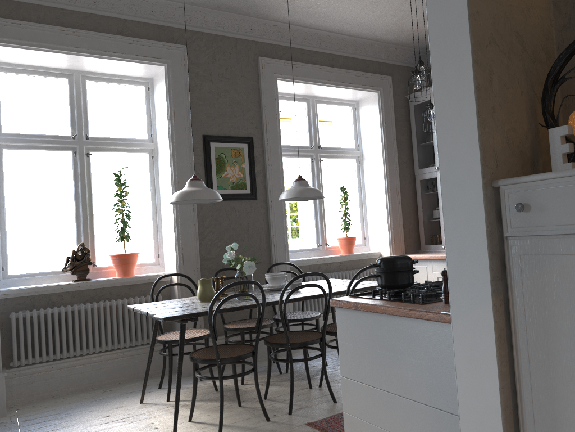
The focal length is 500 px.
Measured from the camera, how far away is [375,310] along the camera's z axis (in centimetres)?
207

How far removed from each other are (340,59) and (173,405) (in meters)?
3.93

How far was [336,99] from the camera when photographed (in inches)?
235

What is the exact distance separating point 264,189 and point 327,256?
1181 mm

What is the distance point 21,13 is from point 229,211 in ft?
7.57

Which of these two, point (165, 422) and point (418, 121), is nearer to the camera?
point (165, 422)

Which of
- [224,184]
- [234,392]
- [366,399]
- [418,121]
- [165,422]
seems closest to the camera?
[366,399]

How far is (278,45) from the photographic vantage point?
5.15 metres

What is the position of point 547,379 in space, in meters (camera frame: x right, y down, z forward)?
(0.69, 0.47, 1.44)

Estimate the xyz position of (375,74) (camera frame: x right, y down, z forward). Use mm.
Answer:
(774, -1646, 5795)

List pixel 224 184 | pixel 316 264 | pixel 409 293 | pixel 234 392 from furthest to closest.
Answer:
1. pixel 316 264
2. pixel 224 184
3. pixel 234 392
4. pixel 409 293

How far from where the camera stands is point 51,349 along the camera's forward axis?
3944 millimetres

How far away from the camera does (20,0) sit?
153 inches

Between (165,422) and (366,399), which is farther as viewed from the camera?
(165,422)

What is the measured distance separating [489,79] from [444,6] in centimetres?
29

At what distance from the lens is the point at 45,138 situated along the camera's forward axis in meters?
4.28

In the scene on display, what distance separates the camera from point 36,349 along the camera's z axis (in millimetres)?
3891

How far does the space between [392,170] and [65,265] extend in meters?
3.58

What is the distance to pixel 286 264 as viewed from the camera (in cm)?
481

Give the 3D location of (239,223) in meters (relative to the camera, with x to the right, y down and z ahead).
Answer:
(-0.67, 0.07, 4.78)

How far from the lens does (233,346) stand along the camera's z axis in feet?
11.2

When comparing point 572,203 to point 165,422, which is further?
point 165,422

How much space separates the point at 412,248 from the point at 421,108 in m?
1.67
